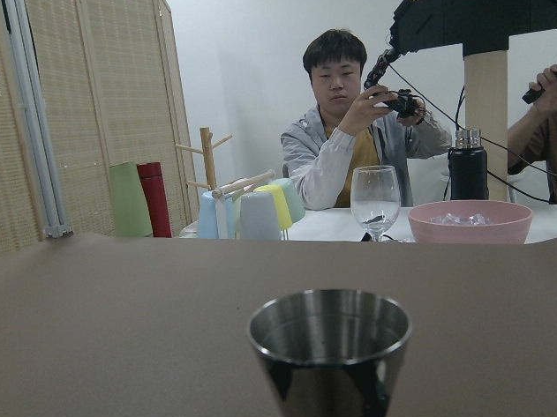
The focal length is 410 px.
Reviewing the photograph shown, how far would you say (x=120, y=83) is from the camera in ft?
5.432

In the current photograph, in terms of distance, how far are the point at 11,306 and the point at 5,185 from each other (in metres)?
0.831

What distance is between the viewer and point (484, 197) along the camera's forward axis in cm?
84.5

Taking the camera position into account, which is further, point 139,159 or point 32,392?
point 139,159

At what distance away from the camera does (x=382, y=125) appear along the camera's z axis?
1.340 m

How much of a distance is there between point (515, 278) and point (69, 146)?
1407 mm

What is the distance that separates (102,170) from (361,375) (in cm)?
164.1

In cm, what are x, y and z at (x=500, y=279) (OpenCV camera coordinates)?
(22.0, 7.0, 40.7)

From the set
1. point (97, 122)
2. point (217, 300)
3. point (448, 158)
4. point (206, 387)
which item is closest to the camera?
point (206, 387)

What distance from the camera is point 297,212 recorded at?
856mm

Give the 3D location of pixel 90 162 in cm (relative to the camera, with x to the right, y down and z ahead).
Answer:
(-69.0, -16.8, 150.7)

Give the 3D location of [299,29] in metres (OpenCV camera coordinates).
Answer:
(0.124, -1.053, 2.420)

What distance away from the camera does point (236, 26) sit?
254.7 centimetres

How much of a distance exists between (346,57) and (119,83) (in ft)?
3.030

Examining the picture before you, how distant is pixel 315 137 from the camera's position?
1.434m

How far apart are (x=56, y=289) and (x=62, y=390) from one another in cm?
24.7

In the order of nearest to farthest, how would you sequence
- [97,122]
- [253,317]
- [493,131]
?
1. [253,317]
2. [493,131]
3. [97,122]

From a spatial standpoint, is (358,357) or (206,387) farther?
(206,387)

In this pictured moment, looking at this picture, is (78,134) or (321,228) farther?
(78,134)

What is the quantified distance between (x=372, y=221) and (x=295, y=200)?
9.77 inches

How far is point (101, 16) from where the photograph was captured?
1.573 m

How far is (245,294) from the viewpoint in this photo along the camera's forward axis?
43.7 cm

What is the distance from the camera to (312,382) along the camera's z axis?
101 mm
